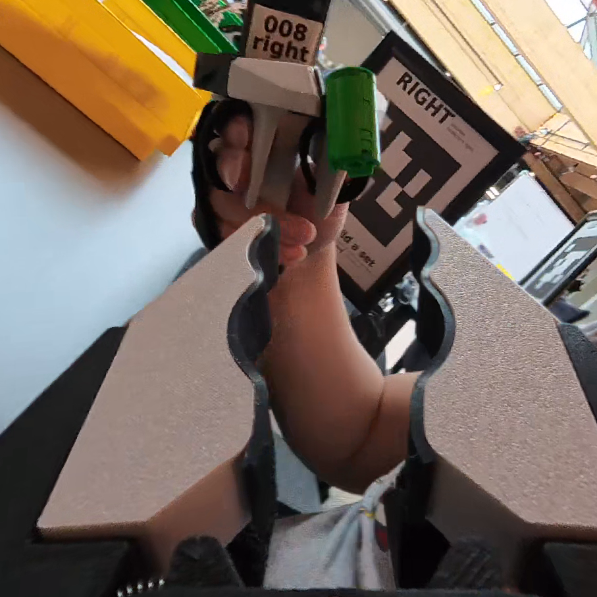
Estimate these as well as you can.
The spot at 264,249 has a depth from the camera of 12.1 centimetres.
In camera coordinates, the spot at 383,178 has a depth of 71.5 centimetres.
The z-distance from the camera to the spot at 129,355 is 9.2 centimetres.
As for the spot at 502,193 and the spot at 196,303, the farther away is the spot at 502,193.
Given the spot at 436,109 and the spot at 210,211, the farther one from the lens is the spot at 436,109.
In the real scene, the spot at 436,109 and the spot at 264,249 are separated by 63.3 centimetres, point to point.
